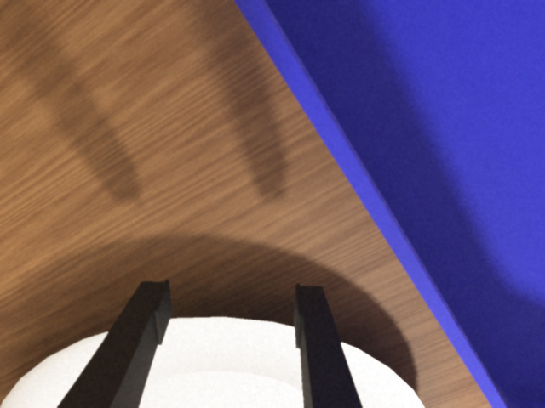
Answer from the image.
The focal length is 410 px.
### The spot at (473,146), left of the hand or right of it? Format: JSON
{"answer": "right"}

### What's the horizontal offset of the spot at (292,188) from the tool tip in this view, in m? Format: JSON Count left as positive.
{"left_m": -0.019}

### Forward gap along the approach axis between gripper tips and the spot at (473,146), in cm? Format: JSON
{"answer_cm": 1.7}

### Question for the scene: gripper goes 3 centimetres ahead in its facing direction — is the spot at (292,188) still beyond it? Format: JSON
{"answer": false}

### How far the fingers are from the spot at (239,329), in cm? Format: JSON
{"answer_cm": 1.9}

